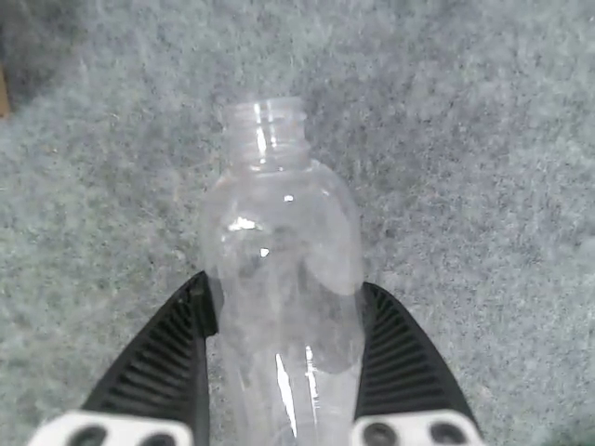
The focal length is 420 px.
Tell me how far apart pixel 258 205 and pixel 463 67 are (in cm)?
10.8

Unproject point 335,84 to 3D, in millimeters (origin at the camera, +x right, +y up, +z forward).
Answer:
(17, 56, 174)

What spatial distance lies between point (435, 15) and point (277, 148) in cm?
8.9

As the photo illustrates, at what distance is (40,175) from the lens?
0.161m

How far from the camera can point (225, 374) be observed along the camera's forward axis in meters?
0.170

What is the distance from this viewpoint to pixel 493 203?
195 mm

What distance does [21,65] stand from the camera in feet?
0.507

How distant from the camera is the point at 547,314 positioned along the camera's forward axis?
20.9cm

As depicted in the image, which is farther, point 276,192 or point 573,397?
point 573,397

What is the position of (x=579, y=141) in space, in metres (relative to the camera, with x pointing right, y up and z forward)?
(0.133, 0.037, 0.198)

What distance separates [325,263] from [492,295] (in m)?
0.096

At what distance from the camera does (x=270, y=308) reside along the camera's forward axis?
6.14 inches

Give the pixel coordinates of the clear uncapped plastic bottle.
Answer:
[280, 233]

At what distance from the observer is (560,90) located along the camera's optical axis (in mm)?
192

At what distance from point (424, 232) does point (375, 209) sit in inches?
1.03

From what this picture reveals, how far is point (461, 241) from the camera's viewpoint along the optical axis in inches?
7.69
